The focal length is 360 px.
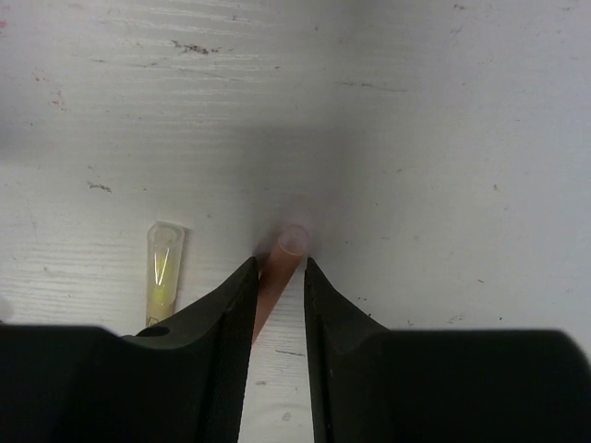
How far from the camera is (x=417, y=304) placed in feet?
0.54

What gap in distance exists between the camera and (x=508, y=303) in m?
0.16

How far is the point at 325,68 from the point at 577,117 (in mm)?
76

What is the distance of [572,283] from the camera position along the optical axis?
0.15 meters

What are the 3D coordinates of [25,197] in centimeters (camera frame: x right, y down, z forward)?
(-9.8, -1.1, 12.9)

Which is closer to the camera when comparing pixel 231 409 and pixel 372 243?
pixel 231 409

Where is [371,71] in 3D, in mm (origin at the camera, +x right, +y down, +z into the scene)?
(21, -43, 98)

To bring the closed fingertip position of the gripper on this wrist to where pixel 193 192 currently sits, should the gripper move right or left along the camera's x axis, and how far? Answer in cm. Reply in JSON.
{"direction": "left", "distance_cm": 2.9}

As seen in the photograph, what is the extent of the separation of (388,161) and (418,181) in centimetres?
1.4

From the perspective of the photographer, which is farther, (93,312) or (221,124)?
(93,312)

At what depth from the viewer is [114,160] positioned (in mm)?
118

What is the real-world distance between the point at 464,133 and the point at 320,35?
0.171 ft

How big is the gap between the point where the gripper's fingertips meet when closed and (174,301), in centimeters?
5.4

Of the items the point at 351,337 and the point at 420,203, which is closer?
the point at 351,337

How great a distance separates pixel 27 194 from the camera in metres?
0.13

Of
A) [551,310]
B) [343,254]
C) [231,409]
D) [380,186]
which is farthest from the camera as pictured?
[551,310]

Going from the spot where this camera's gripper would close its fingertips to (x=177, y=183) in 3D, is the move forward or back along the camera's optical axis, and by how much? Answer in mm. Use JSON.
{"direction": "back", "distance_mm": 26}

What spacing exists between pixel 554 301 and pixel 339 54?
148mm

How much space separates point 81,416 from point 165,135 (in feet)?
0.30

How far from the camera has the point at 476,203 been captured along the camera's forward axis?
0.13 meters

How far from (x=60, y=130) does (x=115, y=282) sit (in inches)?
2.86

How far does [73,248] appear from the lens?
14.6 centimetres

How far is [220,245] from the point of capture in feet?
0.47

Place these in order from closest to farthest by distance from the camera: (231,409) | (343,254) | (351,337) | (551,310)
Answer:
(351,337), (231,409), (343,254), (551,310)

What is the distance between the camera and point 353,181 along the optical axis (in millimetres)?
122

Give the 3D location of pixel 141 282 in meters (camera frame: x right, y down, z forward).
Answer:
(-0.068, 0.025, 0.159)

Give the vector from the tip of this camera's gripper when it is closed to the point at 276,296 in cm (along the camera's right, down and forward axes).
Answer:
(-0.2, 1.4, 0.8)
